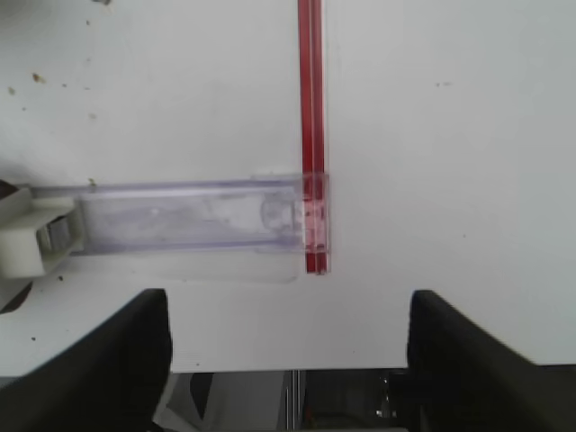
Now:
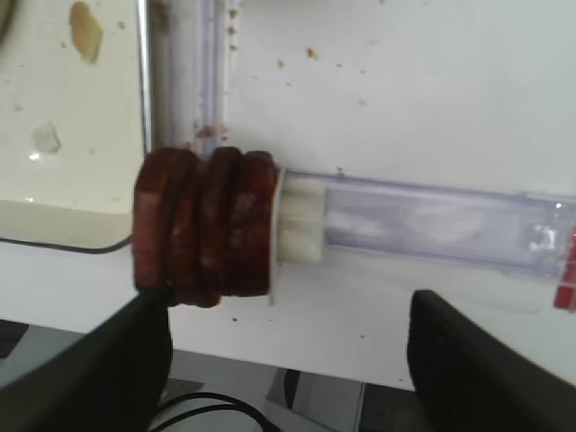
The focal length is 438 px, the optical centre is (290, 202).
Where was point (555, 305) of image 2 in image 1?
[308, 270]
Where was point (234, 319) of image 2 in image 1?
[30, 337]
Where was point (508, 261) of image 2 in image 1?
[257, 239]
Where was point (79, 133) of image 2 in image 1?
out of view
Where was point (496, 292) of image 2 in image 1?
[255, 269]
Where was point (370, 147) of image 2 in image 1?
[112, 156]
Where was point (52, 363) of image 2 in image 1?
on the gripper
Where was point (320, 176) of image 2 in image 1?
[74, 189]
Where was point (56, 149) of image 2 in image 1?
out of view
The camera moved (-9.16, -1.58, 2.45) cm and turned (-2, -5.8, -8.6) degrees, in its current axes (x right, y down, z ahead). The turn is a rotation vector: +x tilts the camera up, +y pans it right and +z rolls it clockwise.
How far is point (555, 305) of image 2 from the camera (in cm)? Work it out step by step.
Same point in image 1: (308, 270)
Lens distortion: small
Without the rotation = (308, 270) rotated by (2, 5.8, 8.6) degrees = (343, 260)
Parallax in x = 343 − 555 = -212 px
Pixels from centre = 343 − 290 = 53 px
Depth = (focal length × move right − pixels from centre × move ahead) / parallax = (438 × (-9.16) − 53 × 2.45) / (-212) = (-4012.08 − 129.85) / (-212) = -4141.93 / (-212) = 19.5 cm
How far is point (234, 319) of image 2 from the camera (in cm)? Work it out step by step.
Same point in image 1: (30, 337)
Lens distortion: small
Without the rotation = (30, 337) rotated by (2, 5.8, 8.6) degrees = (74, 279)
Parallax in x = 74 − 234 = -160 px
Pixels from centre = 74 − 290 = -216 px
Depth = (focal length × move right − pixels from centre × move ahead) / parallax = (438 × (-9.16) − (-216) × 2.45) / (-160) = (-4012.08 − (-529.2)) / (-160) = -3482.88 / (-160) = 21.8 cm
